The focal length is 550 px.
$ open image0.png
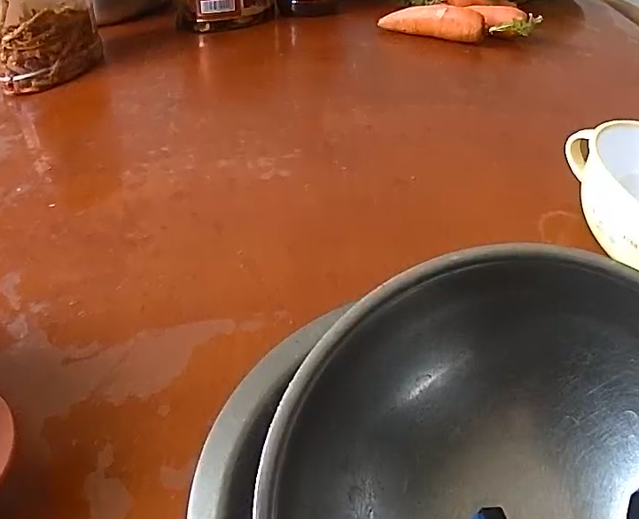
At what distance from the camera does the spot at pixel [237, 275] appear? 9.1 inches
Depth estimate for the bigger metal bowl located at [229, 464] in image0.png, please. 4.7 inches
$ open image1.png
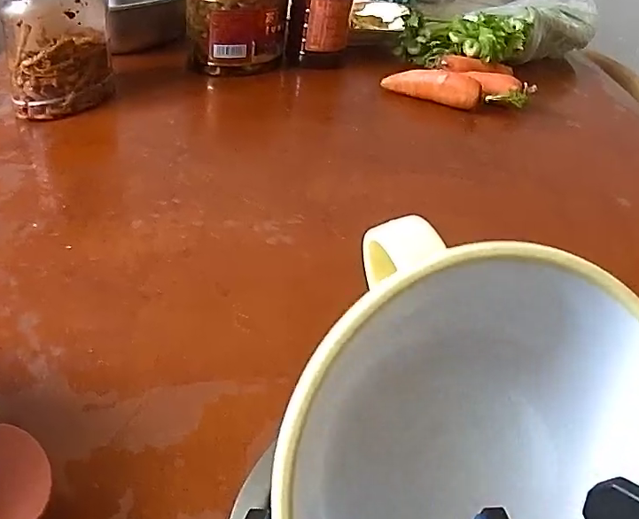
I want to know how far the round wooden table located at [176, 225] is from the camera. 12.5 inches
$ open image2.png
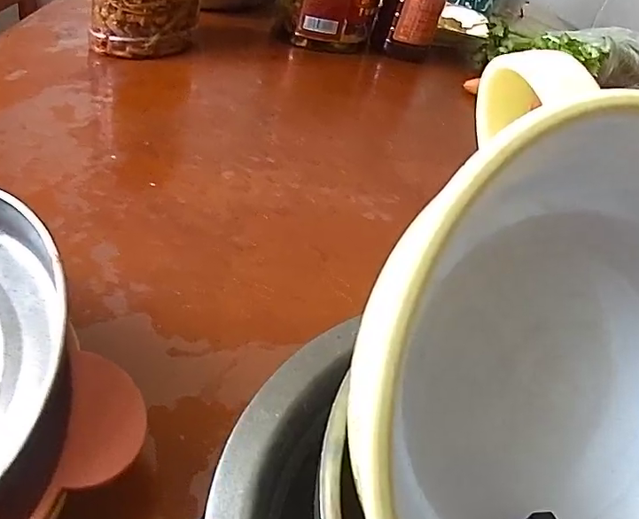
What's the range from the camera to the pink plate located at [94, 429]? 5.7 inches
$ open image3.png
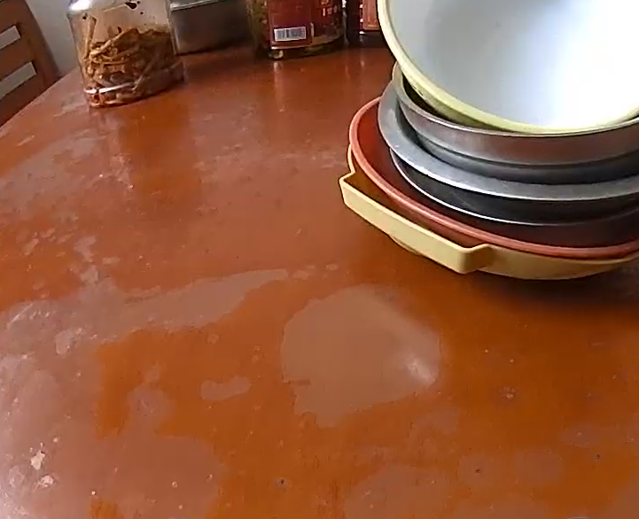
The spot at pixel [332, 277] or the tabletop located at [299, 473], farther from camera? the spot at pixel [332, 277]
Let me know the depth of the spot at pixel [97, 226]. 11.4 inches
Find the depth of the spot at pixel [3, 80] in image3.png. 42.9 inches
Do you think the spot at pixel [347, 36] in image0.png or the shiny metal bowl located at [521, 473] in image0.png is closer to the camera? the shiny metal bowl located at [521, 473] in image0.png
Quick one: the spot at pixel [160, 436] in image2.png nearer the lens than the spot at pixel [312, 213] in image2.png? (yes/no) yes
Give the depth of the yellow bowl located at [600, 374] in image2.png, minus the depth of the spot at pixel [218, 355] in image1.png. -5.2 inches
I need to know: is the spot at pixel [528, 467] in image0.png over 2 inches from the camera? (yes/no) yes
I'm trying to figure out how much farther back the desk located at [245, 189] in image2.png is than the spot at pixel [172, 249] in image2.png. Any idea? 1.8 inches
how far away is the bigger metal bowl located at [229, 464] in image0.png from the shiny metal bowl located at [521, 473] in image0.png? 2.9 inches
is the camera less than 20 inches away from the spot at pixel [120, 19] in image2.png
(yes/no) yes
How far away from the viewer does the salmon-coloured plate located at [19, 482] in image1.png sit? 6.2 inches
